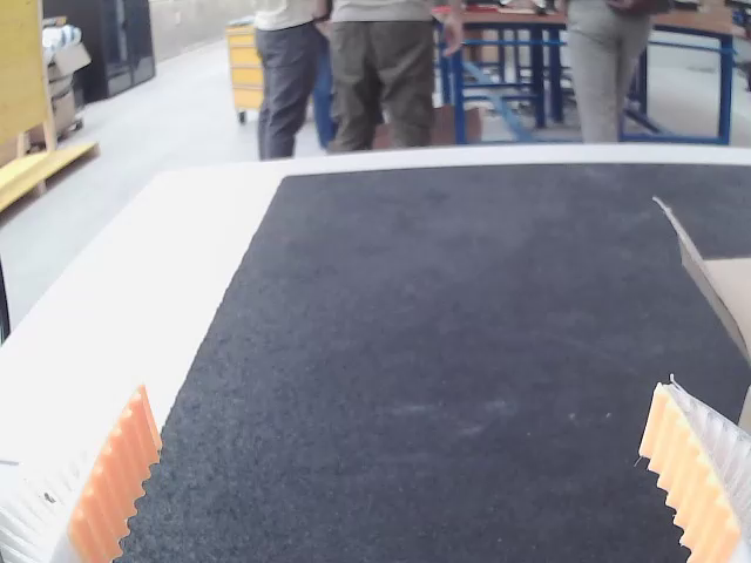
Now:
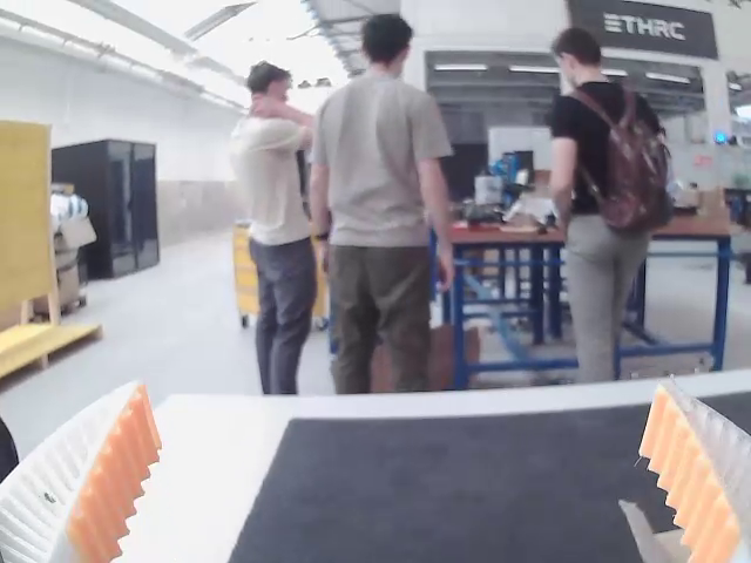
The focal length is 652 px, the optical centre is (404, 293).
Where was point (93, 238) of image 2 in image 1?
[87, 61]
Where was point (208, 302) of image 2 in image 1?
[205, 104]
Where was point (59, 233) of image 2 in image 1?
[52, 63]
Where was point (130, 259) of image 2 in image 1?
[126, 78]
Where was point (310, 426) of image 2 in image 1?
[305, 181]
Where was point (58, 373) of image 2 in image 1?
[55, 196]
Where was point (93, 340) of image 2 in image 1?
[90, 159]
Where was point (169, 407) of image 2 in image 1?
[156, 184]
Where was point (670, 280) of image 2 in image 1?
[672, 78]
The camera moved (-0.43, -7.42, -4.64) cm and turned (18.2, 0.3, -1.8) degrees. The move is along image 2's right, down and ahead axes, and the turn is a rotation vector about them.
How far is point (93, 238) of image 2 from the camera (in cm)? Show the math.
Match in image 1: (87, 61)
Lens distortion: too large to triangulate
Estimated depth ≈ 592.6 cm
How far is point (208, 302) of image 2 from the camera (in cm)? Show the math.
Match in image 1: (205, 104)
Lens distortion: too large to triangulate
Estimated depth ≈ 595.5 cm
